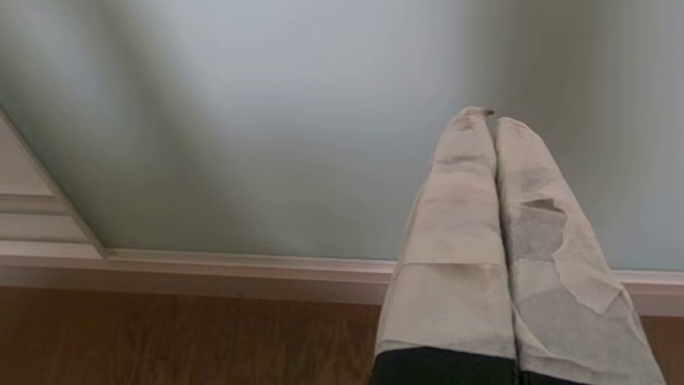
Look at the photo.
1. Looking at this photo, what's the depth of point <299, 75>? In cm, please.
about 58.1 centimetres
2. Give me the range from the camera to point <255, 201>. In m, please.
about 0.758 metres
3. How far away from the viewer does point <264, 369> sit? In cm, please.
about 85.7 centimetres
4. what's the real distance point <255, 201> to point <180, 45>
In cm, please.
about 23.2 centimetres
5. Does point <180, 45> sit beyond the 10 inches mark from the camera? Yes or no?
yes
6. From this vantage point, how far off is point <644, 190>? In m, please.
about 0.647 metres
